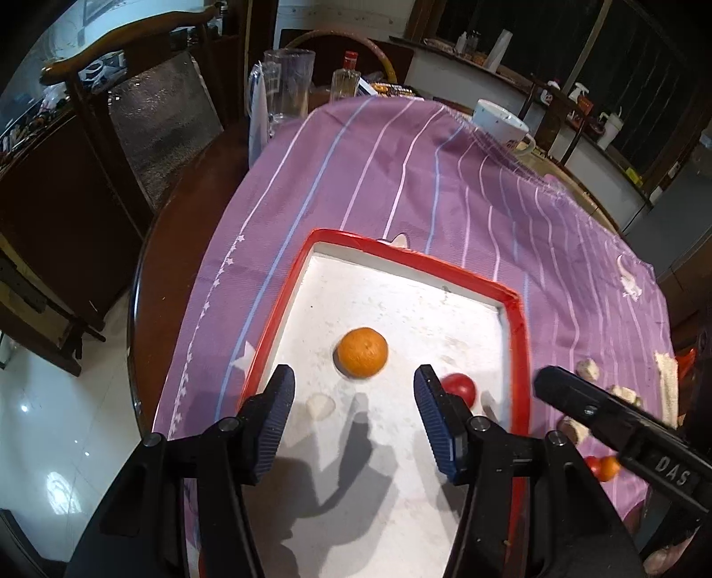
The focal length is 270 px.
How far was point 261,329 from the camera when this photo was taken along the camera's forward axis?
0.196 meters

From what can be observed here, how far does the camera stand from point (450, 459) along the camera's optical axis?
0.067 meters

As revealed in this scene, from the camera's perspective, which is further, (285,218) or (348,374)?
(285,218)

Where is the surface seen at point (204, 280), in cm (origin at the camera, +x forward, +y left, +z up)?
(20.9, 12.8, 1.6)

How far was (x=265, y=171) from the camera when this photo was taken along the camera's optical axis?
24.3 centimetres

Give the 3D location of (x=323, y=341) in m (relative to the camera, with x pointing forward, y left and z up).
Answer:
(0.201, 0.023, -0.032)

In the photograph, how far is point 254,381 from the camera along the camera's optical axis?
0.159 meters

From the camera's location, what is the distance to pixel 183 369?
18.0 centimetres

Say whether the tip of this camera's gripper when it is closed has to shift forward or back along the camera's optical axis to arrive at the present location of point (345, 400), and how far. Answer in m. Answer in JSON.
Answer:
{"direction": "forward", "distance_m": 0.052}

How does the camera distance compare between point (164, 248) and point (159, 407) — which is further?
point (164, 248)

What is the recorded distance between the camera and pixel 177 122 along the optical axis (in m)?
0.367

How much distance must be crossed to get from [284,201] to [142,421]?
0.244 metres

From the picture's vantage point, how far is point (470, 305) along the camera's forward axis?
24.3 cm

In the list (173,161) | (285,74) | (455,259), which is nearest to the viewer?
(455,259)

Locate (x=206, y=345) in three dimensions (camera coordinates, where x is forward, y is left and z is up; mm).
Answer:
(187, 114, -35)

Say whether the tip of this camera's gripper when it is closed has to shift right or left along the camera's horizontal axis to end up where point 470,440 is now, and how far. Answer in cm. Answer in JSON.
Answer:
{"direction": "right", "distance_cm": 3.6}

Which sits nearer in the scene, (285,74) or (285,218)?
(285,218)

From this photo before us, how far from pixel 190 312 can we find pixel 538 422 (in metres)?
0.330

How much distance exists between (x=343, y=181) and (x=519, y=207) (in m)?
0.293

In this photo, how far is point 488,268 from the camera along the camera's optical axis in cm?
26.5

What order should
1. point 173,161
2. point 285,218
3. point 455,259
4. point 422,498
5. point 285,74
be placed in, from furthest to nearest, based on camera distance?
point 173,161 > point 285,74 > point 455,259 > point 285,218 > point 422,498

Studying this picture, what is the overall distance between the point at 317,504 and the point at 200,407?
0.110 meters

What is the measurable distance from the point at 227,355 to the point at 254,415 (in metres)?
0.121

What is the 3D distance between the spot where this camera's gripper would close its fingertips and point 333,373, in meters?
0.065

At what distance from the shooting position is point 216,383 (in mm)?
177

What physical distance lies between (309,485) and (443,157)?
1.366 ft

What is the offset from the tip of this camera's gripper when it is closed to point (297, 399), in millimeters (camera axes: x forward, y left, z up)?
(47, 40, -34)
